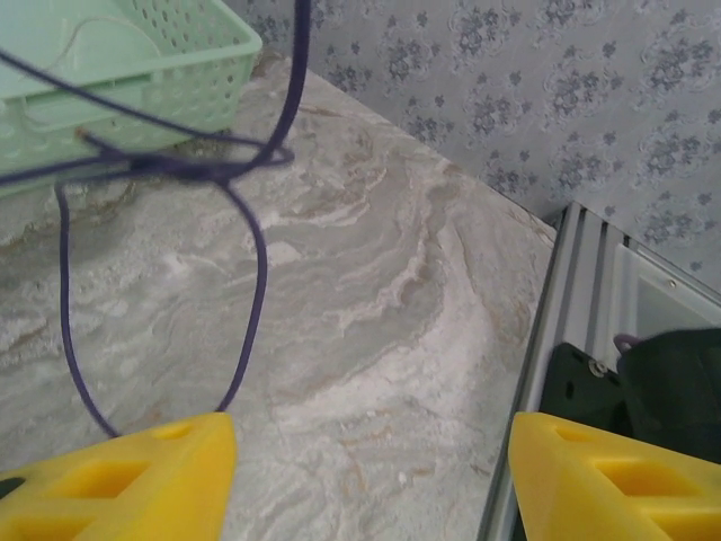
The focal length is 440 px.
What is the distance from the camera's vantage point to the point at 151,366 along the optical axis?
0.808 ft

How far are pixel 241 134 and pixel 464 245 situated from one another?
0.218 meters

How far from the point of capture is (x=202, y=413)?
242 millimetres

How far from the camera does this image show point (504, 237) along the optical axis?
42.6cm

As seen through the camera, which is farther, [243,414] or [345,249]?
[345,249]

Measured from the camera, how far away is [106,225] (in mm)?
285

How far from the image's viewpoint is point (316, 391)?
272mm

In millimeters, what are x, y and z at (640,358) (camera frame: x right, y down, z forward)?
(143, 46, 228)

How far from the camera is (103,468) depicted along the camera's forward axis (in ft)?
0.233

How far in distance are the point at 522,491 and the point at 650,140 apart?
47.0cm

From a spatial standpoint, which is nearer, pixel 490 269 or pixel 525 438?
pixel 525 438

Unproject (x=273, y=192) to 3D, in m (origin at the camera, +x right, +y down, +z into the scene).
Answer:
(-0.074, -0.063, 0.353)

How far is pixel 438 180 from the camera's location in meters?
0.441

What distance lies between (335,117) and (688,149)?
13.81 inches

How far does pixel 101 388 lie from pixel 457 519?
0.213m

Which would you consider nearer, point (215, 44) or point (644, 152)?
point (215, 44)

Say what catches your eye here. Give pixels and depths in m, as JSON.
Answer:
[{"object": "aluminium rail", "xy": [563, 338], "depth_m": 0.376}]

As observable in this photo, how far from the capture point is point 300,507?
0.232m
